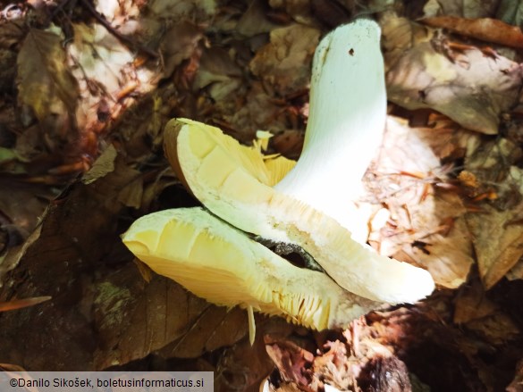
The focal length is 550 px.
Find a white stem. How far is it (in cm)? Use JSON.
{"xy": [341, 120], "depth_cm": 21.0}
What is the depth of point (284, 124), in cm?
27.9
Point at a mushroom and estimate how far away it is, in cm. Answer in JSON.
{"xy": [312, 175], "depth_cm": 20.5}
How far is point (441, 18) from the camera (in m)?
0.283
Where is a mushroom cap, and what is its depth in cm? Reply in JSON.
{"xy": [282, 212], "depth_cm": 18.4}
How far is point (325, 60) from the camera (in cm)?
22.0
